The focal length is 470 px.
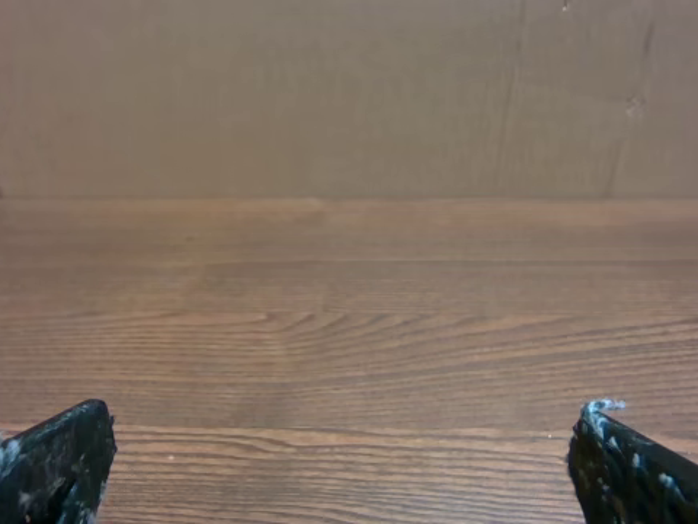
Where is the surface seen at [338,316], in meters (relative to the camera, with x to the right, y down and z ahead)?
(-0.009, 0.046, 0.403)

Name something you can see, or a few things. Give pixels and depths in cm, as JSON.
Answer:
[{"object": "brown cardboard wall", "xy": [346, 88], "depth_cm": 55.5}]

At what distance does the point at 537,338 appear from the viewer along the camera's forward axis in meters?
0.375

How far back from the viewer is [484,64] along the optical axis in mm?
538

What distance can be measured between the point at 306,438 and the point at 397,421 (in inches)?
2.35

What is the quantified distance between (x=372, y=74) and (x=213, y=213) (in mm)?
255

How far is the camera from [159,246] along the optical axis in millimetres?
514

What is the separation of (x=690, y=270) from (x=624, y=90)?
225 mm

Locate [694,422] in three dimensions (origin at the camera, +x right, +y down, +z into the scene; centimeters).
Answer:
(22.1, 10.3, 30.0)

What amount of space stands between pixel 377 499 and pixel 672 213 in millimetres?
529

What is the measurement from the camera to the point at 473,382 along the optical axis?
1.096 feet

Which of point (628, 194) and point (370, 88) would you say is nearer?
point (370, 88)

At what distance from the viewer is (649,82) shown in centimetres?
54.2

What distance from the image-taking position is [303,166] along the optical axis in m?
0.606

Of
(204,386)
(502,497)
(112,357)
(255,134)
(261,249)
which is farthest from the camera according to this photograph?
(255,134)

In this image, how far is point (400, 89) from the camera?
554 mm

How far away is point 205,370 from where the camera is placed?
34.8cm

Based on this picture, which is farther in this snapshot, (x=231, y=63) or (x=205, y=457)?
(x=231, y=63)
